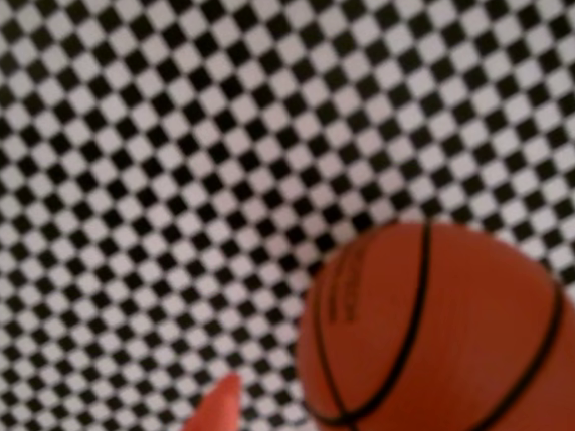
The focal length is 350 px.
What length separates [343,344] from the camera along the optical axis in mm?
67

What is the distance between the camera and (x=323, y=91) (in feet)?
0.346

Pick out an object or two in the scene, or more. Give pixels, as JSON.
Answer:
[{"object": "basketball", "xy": [449, 339]}]

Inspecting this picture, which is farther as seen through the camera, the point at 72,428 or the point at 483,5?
the point at 72,428

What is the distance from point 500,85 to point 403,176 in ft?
0.124

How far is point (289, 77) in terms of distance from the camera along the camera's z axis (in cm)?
10.5

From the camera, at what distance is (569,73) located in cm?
10.3

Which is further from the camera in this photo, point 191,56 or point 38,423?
point 38,423

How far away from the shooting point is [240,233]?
11.6 centimetres

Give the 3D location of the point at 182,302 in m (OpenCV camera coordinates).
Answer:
(-0.037, 0.030, 0.122)

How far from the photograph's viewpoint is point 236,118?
0.353ft

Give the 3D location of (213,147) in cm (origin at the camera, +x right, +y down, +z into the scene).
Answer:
(-2.3, -2.2, 11.0)

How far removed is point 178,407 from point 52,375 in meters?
0.048

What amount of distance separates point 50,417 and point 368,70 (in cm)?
16.9

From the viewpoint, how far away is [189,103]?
0.351ft

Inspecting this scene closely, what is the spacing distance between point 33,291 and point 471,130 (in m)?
0.155

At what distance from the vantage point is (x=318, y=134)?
10.8cm

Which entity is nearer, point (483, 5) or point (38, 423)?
point (483, 5)
